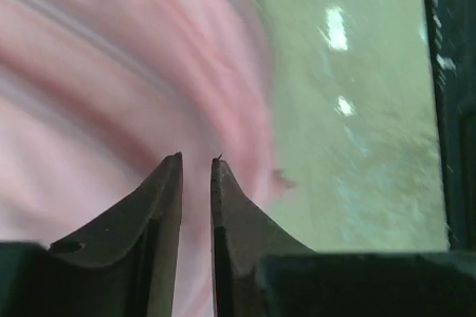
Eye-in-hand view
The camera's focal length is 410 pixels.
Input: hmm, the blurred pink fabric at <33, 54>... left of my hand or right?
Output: Left.
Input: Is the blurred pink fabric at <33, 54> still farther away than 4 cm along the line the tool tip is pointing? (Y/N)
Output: Y.
